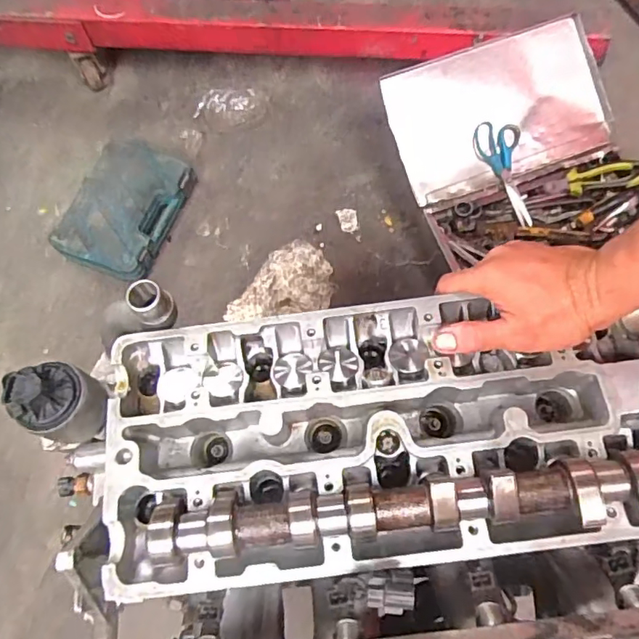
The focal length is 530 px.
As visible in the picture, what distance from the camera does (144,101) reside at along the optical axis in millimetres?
1200

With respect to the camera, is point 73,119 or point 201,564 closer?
point 201,564

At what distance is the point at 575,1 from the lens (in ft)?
4.08

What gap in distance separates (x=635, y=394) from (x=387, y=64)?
38.60 inches

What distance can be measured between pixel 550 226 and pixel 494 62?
31.9 centimetres

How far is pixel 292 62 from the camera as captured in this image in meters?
1.17

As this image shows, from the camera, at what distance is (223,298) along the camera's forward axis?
1033mm

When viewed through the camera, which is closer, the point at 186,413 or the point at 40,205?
the point at 186,413

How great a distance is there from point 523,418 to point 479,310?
0.09 m

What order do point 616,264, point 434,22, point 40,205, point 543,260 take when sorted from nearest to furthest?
point 616,264
point 543,260
point 434,22
point 40,205

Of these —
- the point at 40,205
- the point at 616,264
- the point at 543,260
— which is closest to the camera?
the point at 616,264

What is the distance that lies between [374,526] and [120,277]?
82.3 cm

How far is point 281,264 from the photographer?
1.06 metres

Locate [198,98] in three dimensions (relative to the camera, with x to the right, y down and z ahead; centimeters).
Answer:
(-27.1, -49.6, 118.5)

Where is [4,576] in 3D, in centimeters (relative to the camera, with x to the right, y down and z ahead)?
(-52.9, 43.1, 88.8)

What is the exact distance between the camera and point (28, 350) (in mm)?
1031

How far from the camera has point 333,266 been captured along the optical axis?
104.6 centimetres

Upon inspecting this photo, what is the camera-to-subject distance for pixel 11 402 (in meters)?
0.38

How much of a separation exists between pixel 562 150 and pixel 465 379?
0.78m

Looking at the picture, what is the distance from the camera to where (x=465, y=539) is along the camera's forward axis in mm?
354

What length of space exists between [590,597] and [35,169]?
4.088 ft

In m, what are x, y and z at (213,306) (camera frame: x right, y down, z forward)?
(-0.207, -0.026, 1.029)
